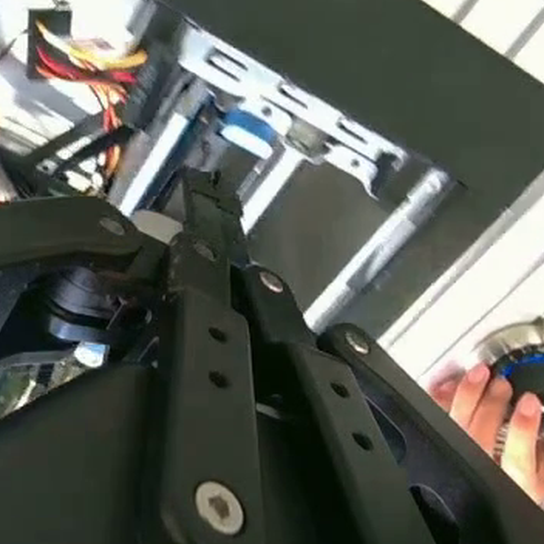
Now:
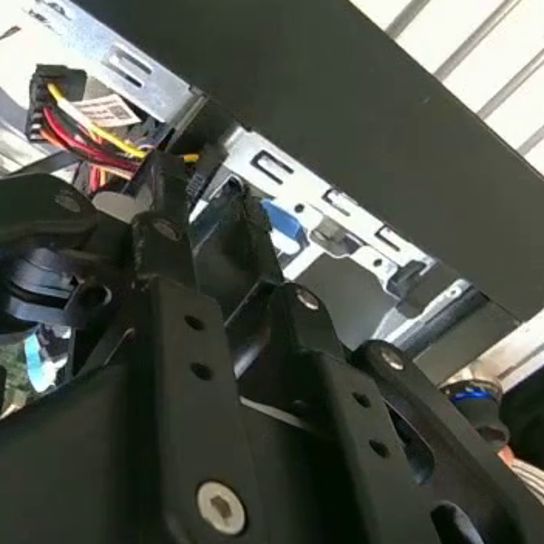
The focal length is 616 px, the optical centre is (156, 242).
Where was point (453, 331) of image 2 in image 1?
[437, 225]
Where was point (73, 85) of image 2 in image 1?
[59, 23]
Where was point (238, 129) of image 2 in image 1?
[188, 29]
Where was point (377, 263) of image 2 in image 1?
[355, 164]
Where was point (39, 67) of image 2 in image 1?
[31, 12]
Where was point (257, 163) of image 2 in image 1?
[210, 60]
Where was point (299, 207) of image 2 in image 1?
[266, 111]
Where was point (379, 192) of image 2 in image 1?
[329, 78]
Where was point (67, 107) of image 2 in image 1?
[51, 39]
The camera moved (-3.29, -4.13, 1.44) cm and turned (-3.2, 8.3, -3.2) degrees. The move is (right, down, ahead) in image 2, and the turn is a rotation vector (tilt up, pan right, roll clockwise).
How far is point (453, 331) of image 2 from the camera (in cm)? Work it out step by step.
In image 1: (437, 225)
Lens distortion: small
With the camera's turn undone = (437, 225) rotated by (3.2, -8.3, 3.2) degrees = (337, 205)
Parallax in y = 205 - 331 = -126 px
Pixels from centre = 205 - 242 = -37 px
Depth = (focal length * move down - pixels from centre * move ahead) / parallax = (616 * (-4.13) - (-37) * 1.44) / (-126) = (-2544.08 - (-53.28)) / (-126) = -2490.8 / (-126) = 19.8 cm
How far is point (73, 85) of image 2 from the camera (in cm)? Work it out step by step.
In image 1: (59, 23)
Lens distortion: small
With the camera's turn undone = (59, 23) rotated by (3.2, -8.3, 3.2) degrees = (-24, -33)
Parallax in y = -33 - 85 = -118 px
Pixels from centre = -33 - 242 = -275 px
Depth = (focal length * move down - pixels from centre * move ahead) / parallax = (616 * (-4.13) - (-275) * 1.44) / (-118) = (-2544.08 - (-396)) / (-118) = -2148.08 / (-118) = 18.2 cm
